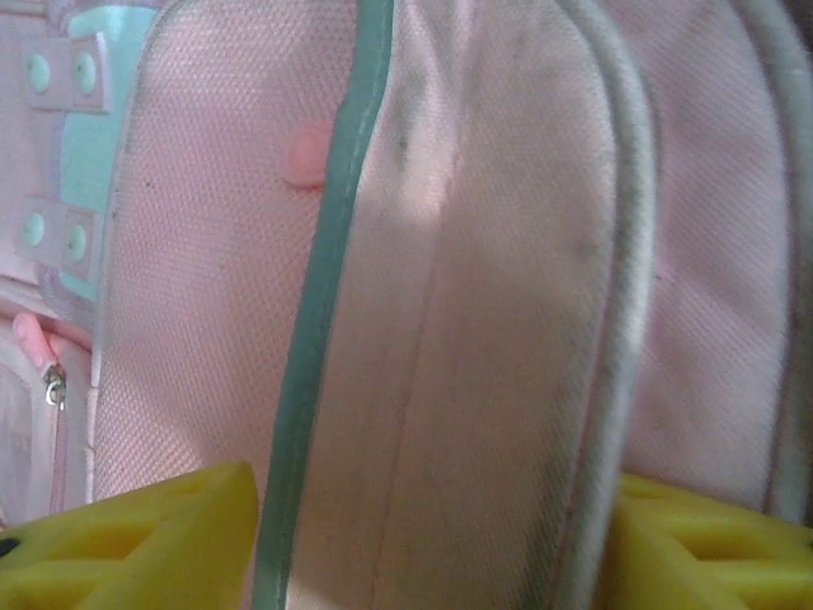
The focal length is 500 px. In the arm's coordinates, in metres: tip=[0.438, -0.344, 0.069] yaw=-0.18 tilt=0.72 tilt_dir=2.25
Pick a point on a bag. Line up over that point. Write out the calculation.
Bag: pixel (507, 256)
Going straight down, the gripper lands at: (411, 490)
Error right in the image ≈ 0.019 m
Error up in the image ≈ 0.043 m
Image right, in the arm's axes = (cos(yaw), sin(yaw)) = (cos(-0.18), sin(-0.18)) = (0.984, -0.179)
Image up, in the arm's axes = (-sin(yaw), cos(yaw)) = (0.179, 0.984)
Move = error right × image right + error up × image up = 0.019 × (0.984, -0.179) + 0.043 × (0.179, 0.984) = (0.026, 0.039) m
Target = tip + move = (0.438, -0.344) + (0.026, 0.039) = (0.464, -0.305) m
Length of the move = √(0.026² + 0.039²) = 0.047 m
Lined up to begin with (within 0.02 m)? 0.047 ≥ 0.02, so no
